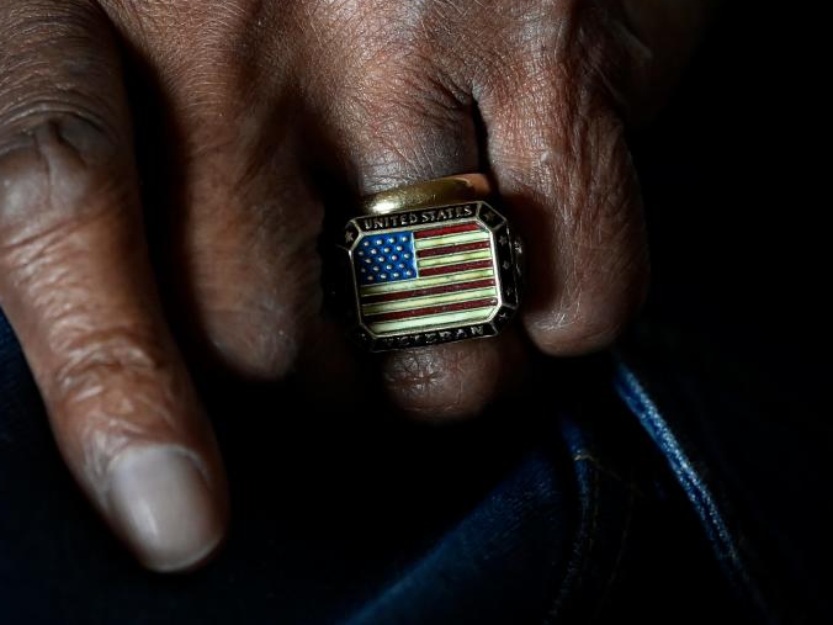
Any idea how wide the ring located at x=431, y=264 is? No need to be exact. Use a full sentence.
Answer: To grasp the ring located at x=431, y=264, the gripper must open about 2cm.
